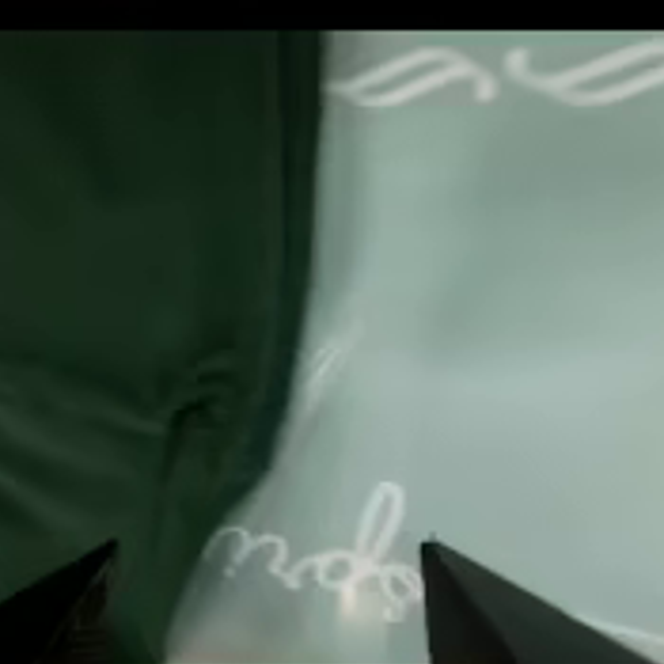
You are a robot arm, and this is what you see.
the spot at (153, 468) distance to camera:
25.5 centimetres.
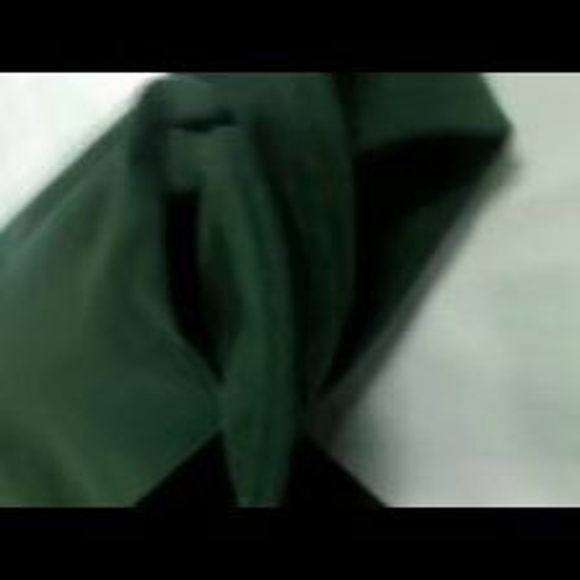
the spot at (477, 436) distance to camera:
13.9 centimetres.
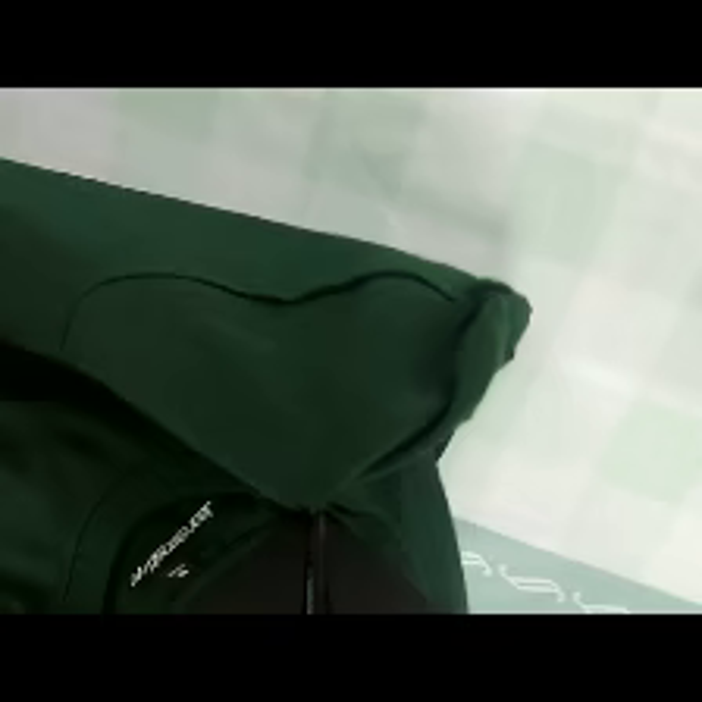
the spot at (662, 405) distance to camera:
30.0 centimetres.
